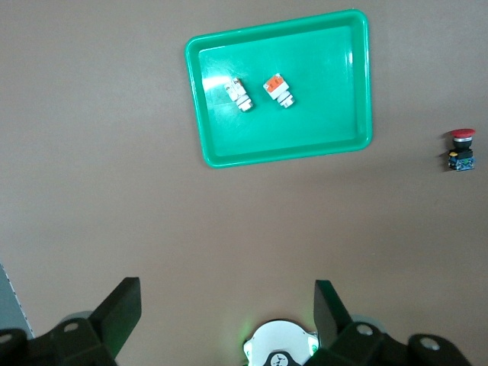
What's the depth to the green tray at [319, 52] (centimetres)?
56.1 cm
Give me the width of the green tray at [319, 52], please. In centimetres, please.
33.6 cm
Depth estimate for the red-capped dark button at [463, 133], please. In centimetres, please.
56.6 cm
